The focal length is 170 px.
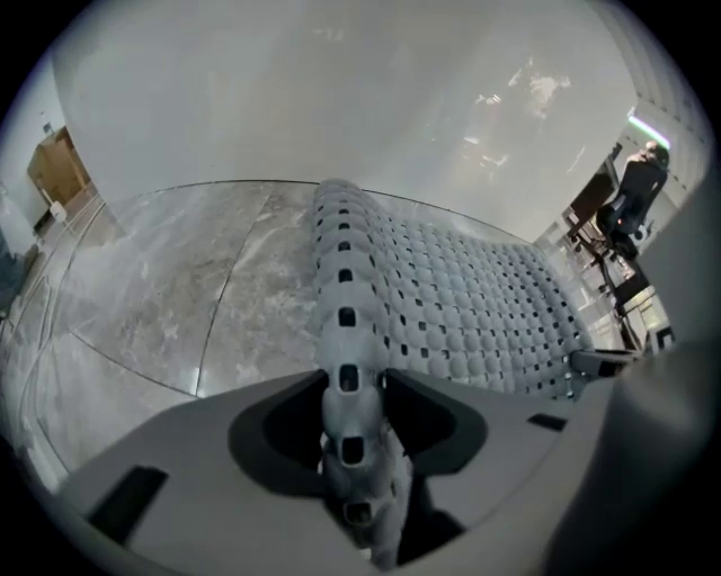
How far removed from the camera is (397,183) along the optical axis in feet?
0.946

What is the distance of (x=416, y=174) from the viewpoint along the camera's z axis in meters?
0.273

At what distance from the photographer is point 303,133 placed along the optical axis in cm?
22.9

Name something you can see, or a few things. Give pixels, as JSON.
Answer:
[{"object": "mat", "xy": [484, 315]}]
